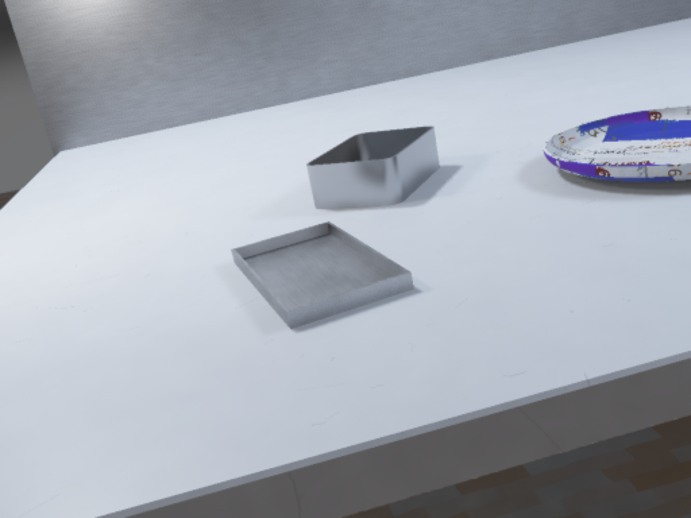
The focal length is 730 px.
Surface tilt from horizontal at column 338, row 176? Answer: 90 degrees
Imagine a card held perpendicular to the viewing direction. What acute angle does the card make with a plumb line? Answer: 19 degrees
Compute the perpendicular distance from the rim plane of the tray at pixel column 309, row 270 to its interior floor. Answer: 0.8cm
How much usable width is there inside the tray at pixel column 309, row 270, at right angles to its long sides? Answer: 6.8cm
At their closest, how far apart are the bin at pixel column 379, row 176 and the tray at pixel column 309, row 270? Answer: 6.3cm
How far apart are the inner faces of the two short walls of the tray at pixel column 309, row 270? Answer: 13.1cm
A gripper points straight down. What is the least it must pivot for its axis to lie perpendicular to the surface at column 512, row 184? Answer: 0 degrees
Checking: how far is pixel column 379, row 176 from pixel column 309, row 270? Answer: 13.6cm
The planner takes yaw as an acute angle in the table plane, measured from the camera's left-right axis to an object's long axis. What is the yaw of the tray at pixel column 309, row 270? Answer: 69 degrees
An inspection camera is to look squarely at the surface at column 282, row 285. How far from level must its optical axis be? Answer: 90 degrees
